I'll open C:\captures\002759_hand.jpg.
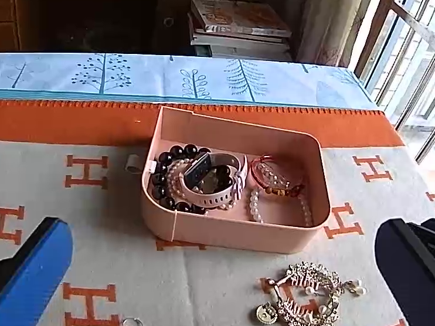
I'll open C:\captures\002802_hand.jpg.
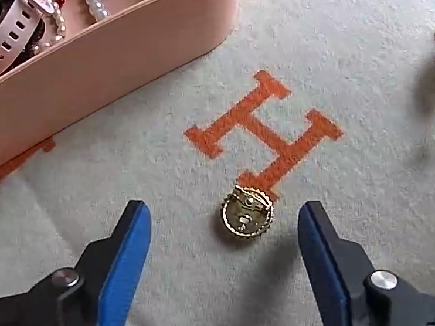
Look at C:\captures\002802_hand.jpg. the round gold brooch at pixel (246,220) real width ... 2cm
